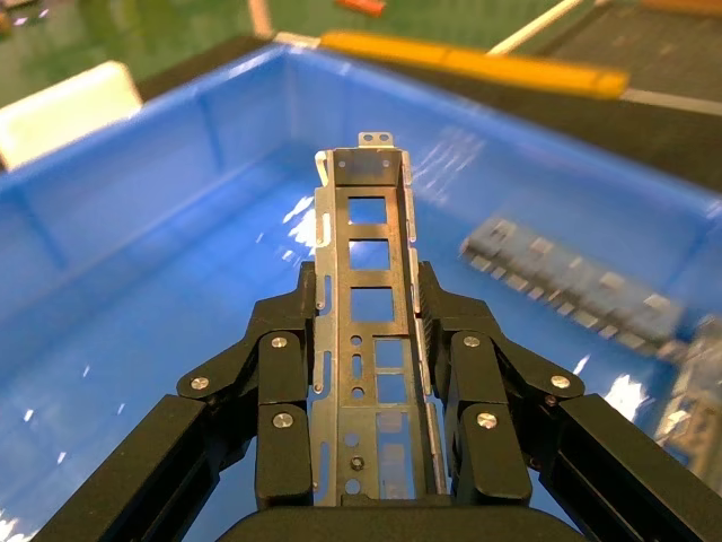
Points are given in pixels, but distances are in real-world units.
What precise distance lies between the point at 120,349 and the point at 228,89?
179mm

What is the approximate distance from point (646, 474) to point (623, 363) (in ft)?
0.66

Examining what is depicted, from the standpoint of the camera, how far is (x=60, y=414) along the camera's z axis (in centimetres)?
22.8

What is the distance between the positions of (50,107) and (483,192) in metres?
0.33

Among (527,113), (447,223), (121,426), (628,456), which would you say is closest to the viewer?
(628,456)

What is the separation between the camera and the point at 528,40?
1.10m

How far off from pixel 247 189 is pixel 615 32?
1149 millimetres

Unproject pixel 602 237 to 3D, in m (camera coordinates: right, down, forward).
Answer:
(0.137, -0.019, 0.286)

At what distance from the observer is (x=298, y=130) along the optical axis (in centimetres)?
38.2

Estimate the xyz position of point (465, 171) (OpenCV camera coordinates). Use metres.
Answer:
(0.066, -0.063, 0.316)

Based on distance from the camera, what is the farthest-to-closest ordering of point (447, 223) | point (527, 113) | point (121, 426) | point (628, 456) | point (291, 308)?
point (527, 113), point (447, 223), point (121, 426), point (291, 308), point (628, 456)

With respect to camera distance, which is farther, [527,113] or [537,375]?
[527,113]

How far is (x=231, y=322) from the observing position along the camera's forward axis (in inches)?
10.59

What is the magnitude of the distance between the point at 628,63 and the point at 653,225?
968mm

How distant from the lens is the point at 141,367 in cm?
24.8

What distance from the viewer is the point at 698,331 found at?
10.34 inches

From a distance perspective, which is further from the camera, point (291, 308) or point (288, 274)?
point (288, 274)

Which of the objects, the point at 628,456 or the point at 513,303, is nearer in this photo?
the point at 628,456

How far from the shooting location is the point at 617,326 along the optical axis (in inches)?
10.57

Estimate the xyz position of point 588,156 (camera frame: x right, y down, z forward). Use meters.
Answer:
(0.122, -0.062, 0.271)

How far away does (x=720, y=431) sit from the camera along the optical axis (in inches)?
8.88

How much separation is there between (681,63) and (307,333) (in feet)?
4.02

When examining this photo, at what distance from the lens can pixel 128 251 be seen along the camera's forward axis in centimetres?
30.0
